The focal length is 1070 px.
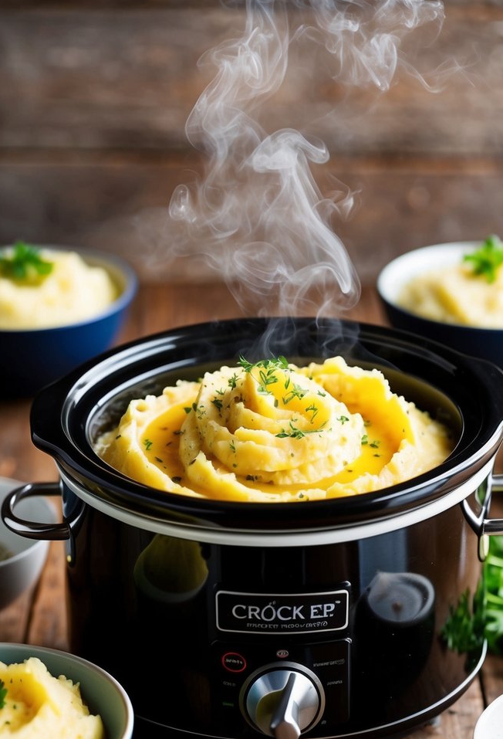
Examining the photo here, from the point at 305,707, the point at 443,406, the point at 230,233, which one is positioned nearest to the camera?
the point at 305,707

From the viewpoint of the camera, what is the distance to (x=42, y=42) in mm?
4645

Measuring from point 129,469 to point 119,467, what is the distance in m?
0.07

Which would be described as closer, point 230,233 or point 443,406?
point 443,406

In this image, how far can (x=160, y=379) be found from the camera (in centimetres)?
261

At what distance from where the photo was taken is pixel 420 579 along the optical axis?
80.4 inches

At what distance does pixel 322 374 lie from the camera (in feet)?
8.11

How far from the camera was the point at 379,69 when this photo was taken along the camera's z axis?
5038 millimetres

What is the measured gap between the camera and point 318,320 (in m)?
2.63

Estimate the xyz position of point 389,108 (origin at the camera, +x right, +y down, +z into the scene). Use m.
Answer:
(0.62, -1.17, 4.84)

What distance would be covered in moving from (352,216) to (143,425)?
9.52 ft

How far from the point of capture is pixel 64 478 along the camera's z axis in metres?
2.14

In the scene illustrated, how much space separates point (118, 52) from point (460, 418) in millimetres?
2951

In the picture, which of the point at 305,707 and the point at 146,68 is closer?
the point at 305,707

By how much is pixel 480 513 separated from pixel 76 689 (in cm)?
87

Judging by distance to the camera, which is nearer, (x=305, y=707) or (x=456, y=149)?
(x=305, y=707)

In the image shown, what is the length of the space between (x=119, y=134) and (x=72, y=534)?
302cm

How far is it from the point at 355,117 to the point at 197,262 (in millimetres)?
1046

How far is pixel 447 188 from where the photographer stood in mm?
5011

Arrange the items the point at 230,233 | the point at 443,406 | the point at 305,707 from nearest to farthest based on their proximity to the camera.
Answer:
the point at 305,707
the point at 443,406
the point at 230,233

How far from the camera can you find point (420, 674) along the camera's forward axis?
6.95ft

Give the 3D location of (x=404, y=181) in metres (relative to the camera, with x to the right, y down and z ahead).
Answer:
(0.71, -0.87, 4.99)

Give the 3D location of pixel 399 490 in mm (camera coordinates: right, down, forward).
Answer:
(263, 216, 1895)
